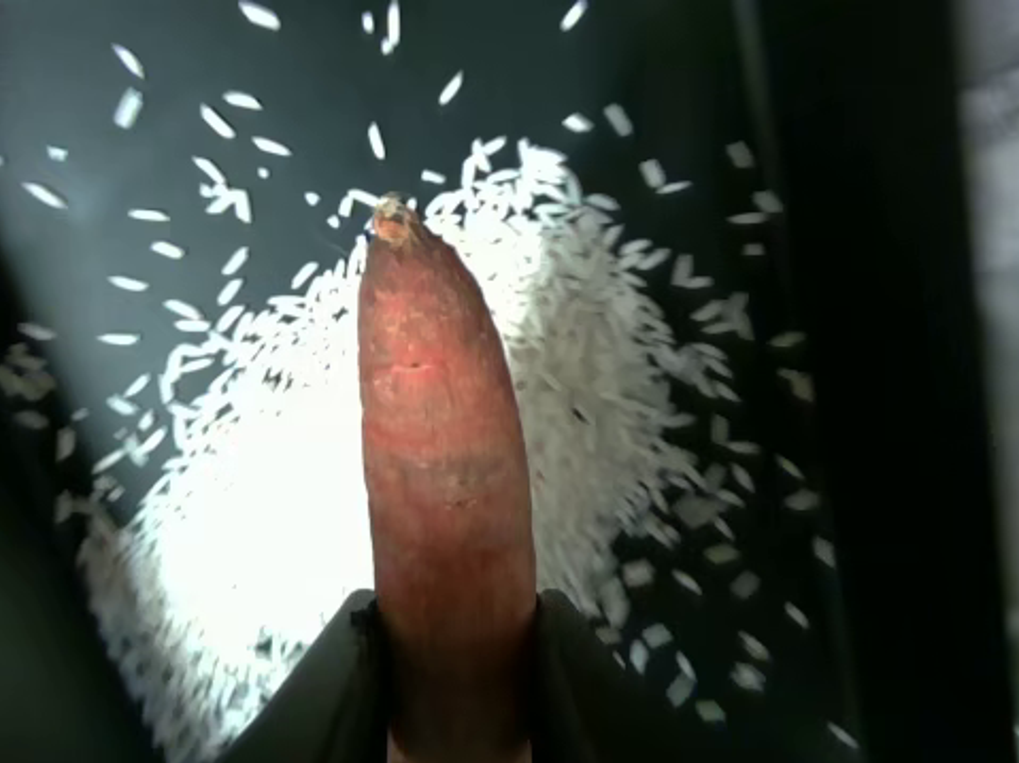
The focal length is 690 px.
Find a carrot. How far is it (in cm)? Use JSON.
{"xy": [449, 500], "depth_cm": 7.7}
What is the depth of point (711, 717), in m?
0.173
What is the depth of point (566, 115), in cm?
13.9
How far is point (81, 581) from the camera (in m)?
0.147
